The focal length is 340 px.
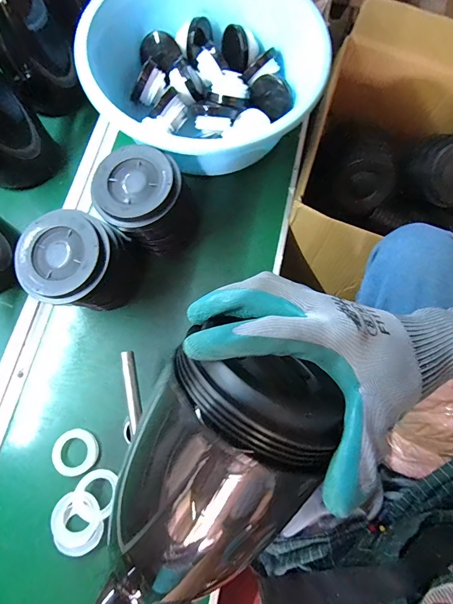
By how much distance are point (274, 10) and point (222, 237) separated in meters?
0.40

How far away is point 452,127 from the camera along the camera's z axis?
741mm

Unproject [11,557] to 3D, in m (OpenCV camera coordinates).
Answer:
(-0.282, 0.335, 0.449)

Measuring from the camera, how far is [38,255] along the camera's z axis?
0.42 metres

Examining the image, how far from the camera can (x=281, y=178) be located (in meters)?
0.62

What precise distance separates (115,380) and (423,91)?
0.85 meters

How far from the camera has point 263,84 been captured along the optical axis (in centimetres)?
60.0

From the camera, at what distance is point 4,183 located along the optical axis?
0.57 m

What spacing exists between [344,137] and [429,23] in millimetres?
431

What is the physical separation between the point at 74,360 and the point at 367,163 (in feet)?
2.14

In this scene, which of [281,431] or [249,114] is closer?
[281,431]

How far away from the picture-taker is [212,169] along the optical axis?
0.55 metres

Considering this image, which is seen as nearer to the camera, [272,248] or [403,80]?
[272,248]

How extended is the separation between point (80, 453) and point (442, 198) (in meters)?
0.79

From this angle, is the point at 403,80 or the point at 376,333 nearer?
the point at 376,333

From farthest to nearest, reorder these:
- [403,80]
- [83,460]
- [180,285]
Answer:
[403,80], [180,285], [83,460]

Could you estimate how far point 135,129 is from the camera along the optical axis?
19.87 inches

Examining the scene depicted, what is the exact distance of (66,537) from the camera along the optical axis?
17.22 inches

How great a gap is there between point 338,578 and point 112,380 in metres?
0.37

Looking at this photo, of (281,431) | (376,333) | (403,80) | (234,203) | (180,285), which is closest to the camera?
(281,431)

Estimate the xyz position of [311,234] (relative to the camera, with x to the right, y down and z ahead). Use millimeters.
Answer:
(142, -115, 569)

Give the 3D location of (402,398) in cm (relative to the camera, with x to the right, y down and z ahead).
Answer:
(10.5, 5.7, 20.4)

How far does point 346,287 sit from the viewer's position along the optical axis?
0.64m
